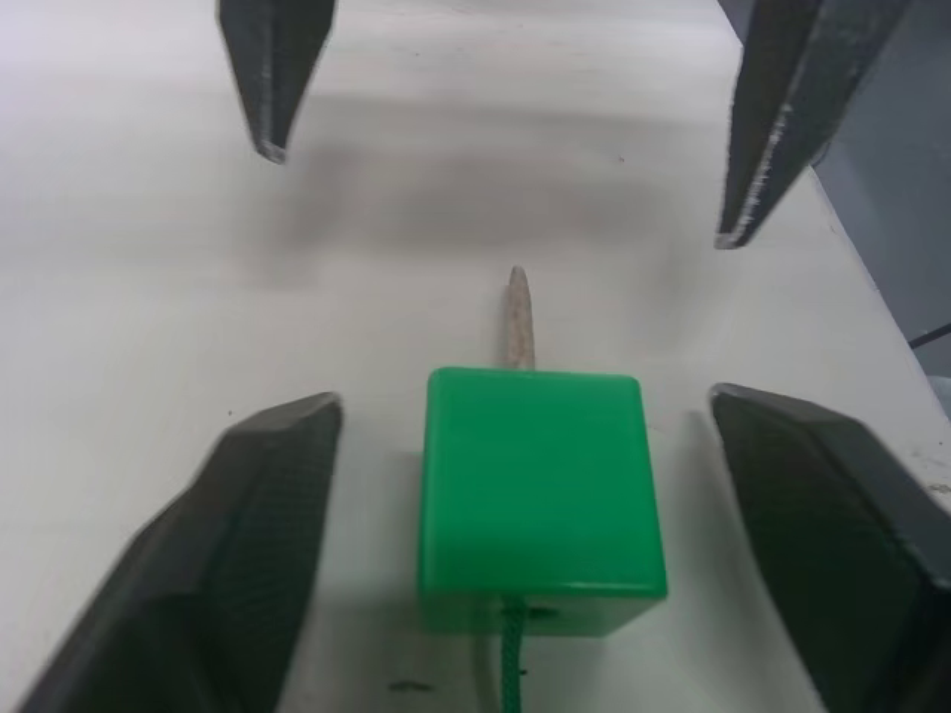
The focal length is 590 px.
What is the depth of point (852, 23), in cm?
7.5
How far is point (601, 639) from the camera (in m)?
0.086
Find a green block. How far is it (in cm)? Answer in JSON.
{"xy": [540, 516], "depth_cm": 7.1}
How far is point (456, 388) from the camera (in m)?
0.076
